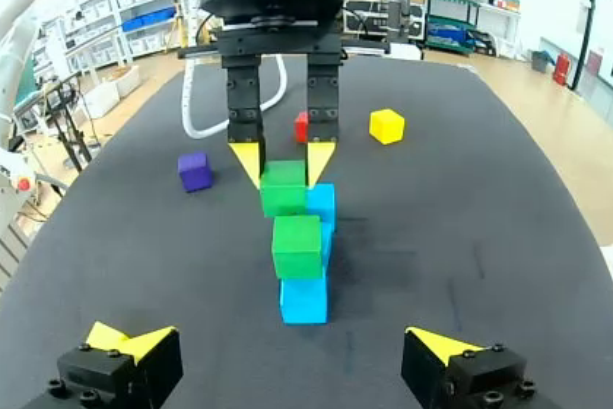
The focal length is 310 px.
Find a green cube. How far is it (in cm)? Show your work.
Pixel: (298, 234)
Endpoints: (297, 216), (297, 278)
Apparent size = 278 - 216 = 62 px
Physical size: about 3.9 cm
Depth = focal length * physical size / apparent size = 310 * 3.9 / 62 = 19.5 cm
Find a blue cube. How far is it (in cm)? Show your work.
Pixel: (304, 300)
Endpoints: (280, 299), (326, 299)
Apparent size = 326 - 280 = 46 px
Physical size: about 2.9 cm
Depth = focal length * physical size / apparent size = 310 * 2.9 / 46 = 19.5 cm
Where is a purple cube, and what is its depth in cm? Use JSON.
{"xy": [194, 170], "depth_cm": 30.0}
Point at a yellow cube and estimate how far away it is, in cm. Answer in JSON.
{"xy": [386, 126], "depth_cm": 34.3}
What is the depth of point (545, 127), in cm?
193.8
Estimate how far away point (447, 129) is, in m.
0.382
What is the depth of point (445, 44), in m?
3.182
